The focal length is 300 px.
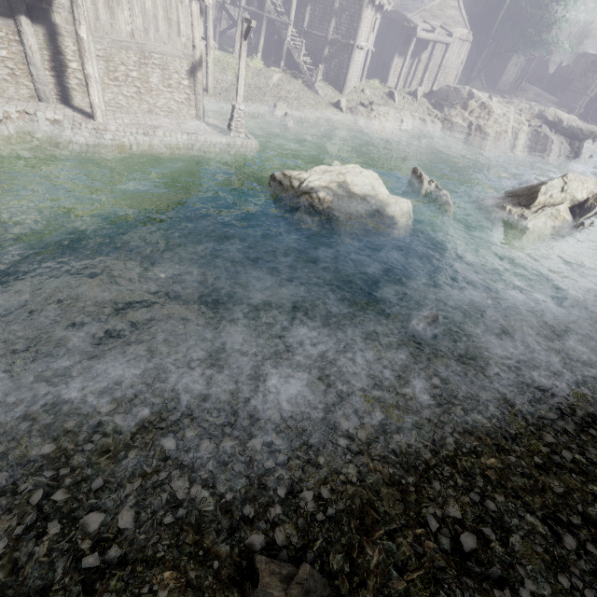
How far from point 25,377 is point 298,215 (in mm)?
9827

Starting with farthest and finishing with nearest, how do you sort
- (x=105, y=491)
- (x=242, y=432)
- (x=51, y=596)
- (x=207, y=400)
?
(x=207, y=400)
(x=242, y=432)
(x=105, y=491)
(x=51, y=596)

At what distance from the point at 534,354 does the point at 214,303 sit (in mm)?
9159

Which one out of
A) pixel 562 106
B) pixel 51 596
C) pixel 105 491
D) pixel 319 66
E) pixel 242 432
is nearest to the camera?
pixel 51 596

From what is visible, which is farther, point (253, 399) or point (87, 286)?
point (87, 286)

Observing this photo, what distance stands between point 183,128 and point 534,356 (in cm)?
1821

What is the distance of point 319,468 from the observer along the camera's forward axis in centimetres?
504

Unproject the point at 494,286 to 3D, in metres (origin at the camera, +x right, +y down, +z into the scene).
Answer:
(7.90, -0.47, 12.01)

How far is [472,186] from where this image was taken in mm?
21359

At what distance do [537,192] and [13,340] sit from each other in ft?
67.7

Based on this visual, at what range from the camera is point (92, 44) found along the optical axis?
13.4 meters

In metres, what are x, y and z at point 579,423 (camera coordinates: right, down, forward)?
(6.06, 2.68, 6.43)

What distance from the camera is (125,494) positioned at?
14.4ft

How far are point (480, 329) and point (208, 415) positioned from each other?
822 centimetres

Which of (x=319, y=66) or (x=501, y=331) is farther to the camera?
(x=319, y=66)

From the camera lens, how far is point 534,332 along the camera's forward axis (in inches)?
371

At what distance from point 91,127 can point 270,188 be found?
8.25 metres

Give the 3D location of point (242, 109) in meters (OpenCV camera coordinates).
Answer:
(-3.04, -10.16, 16.06)

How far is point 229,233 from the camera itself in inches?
449

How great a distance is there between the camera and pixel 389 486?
4914 mm

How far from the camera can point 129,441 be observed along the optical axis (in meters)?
5.05

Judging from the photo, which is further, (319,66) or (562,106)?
(562,106)

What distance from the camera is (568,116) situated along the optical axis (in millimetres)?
33719
